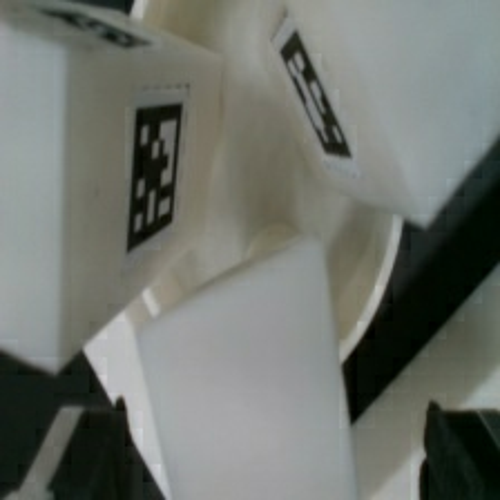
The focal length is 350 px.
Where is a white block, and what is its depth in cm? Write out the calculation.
Location: (246, 385)
Opposite edges: (151, 396), (338, 367)
Span in the image = √((338 − 151)² + (396 − 367)²) = 189 px
Physical span ≈ 3.4 cm
Depth = focal length × physical span ÷ span in the image = 350 × 3.4 ÷ 189 = 6.3 cm
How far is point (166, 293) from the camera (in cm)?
14.0
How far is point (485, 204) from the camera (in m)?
0.14
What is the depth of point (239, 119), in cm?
14.1
